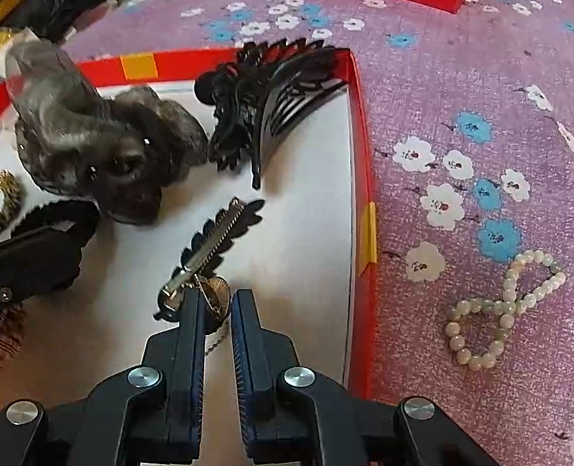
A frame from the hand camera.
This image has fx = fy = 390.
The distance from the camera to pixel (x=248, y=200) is 177 millimetres.
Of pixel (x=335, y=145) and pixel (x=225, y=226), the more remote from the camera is pixel (x=335, y=145).
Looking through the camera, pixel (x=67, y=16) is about 780 millimetres away.
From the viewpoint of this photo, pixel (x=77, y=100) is 118 millimetres away.
